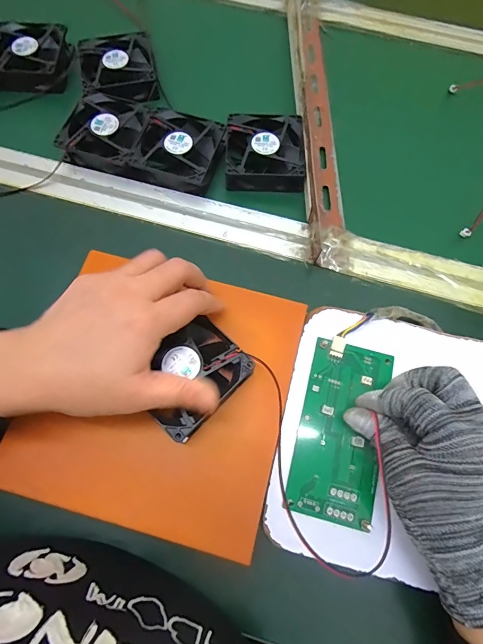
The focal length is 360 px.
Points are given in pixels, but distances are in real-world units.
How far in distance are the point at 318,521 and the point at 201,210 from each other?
295 millimetres

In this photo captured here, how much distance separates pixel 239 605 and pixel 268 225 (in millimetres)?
320

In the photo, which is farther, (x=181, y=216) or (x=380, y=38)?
(x=380, y=38)

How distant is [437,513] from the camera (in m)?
0.21

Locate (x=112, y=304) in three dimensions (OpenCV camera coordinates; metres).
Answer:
(-0.080, -0.011, 0.224)

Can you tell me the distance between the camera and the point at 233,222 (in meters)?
0.36

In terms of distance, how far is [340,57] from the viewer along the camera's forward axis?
44.9 centimetres

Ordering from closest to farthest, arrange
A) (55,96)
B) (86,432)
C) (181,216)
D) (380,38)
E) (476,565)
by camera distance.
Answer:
(476,565) → (86,432) → (181,216) → (55,96) → (380,38)

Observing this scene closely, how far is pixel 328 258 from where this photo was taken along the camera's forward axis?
1.128ft

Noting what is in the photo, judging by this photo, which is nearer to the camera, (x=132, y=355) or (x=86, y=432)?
(x=132, y=355)

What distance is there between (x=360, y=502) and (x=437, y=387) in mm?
103

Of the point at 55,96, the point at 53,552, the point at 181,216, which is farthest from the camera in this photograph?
the point at 55,96

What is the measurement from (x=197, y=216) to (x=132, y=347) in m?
0.19

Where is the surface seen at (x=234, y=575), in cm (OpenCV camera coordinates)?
(-0.5, 18.8, 26.7)

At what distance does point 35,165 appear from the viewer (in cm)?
37.9

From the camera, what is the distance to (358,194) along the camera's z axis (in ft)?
1.67

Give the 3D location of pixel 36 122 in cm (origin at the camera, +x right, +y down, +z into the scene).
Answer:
(-23.7, -23.2, 41.8)

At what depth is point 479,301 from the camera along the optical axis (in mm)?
338

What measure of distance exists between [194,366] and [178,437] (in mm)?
52

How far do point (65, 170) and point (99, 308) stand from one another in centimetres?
23.5

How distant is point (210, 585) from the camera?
0.860 feet

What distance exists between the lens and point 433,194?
0.49 m

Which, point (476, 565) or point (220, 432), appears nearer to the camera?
point (476, 565)
